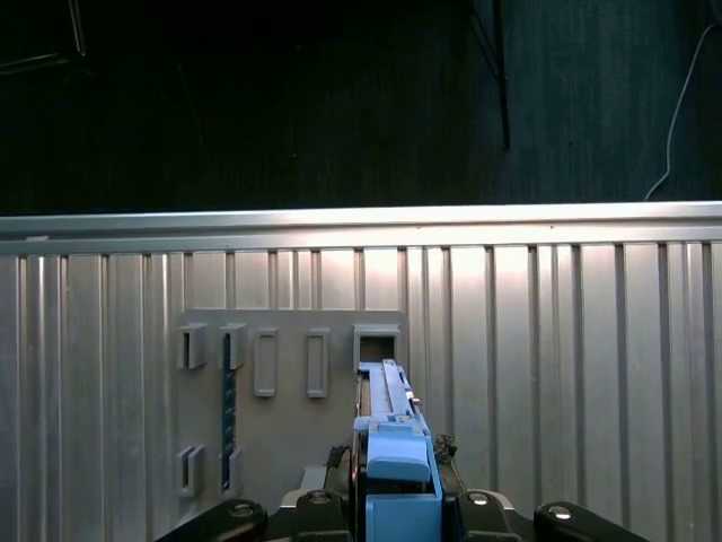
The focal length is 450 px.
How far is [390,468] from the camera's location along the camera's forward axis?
12.3 cm

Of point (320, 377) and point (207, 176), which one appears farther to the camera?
point (207, 176)

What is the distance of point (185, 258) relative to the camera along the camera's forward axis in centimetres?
41.3

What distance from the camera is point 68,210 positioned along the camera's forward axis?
3.992 ft

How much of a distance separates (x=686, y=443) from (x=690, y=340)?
0.093 m

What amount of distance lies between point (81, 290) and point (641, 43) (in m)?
1.405

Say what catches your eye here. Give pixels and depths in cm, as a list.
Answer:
- grey fixture plate [283,385]: 39.6 cm

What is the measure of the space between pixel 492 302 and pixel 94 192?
120.0 cm

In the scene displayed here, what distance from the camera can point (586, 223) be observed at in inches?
15.81

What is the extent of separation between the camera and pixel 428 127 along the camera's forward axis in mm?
1180

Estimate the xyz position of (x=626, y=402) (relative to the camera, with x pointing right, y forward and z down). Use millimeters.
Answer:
(241, 401, 115)

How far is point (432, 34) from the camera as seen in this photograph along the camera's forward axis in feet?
3.891

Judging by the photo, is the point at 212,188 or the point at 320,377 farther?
the point at 212,188

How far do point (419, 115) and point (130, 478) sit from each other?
1.051m

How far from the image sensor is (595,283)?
40.3 centimetres

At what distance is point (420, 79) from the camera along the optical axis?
1184 millimetres

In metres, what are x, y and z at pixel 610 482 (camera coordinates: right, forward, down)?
(0.227, 0.401, 0.188)
